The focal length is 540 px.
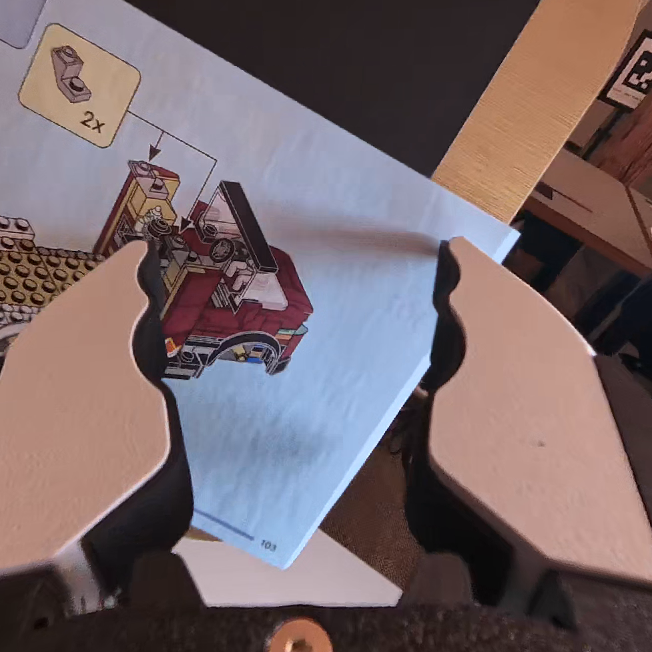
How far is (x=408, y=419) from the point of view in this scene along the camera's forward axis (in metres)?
1.635

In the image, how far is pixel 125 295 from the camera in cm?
10.2

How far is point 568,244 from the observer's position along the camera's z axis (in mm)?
1327

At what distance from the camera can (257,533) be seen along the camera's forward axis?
0.172 meters

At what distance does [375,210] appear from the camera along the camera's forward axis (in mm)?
138

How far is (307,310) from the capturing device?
0.148 metres

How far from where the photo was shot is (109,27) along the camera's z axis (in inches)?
4.75

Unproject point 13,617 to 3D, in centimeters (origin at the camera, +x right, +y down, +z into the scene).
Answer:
(-3.3, 3.0, 5.7)

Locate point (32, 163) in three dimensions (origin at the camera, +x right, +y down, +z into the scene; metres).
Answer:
(-0.077, -0.043, 0.132)

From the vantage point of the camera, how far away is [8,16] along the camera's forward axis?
119mm

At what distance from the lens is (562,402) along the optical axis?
0.277 feet

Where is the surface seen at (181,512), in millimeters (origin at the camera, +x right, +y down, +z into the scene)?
(-21, 26, 80)
